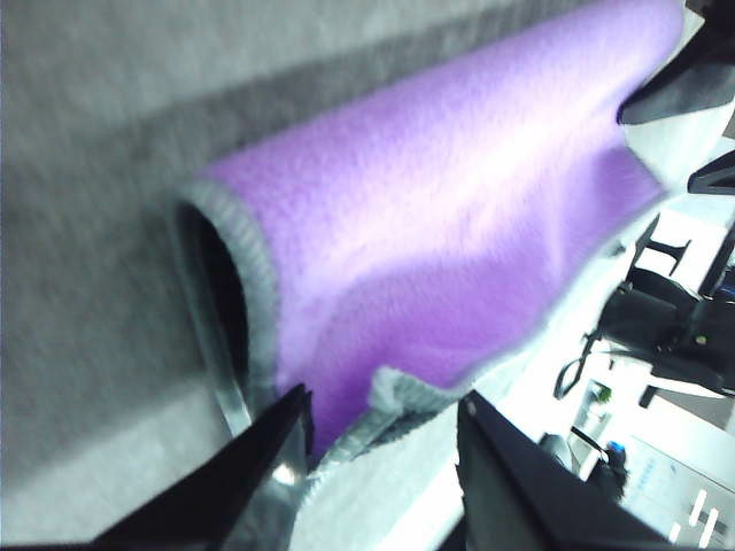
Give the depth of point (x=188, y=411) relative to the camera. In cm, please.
Roughly 12.0 centimeters.
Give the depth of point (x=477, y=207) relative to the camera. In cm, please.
Roughly 16.8 centimeters.
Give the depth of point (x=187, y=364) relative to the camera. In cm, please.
Roughly 11.3 centimeters.
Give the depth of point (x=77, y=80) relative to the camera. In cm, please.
Roughly 7.5 centimeters.
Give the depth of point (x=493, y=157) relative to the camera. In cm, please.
Roughly 15.0 centimeters.
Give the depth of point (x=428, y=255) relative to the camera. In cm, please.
Roughly 15.5 centimeters.
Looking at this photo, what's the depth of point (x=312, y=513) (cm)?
20.3 centimeters or so.
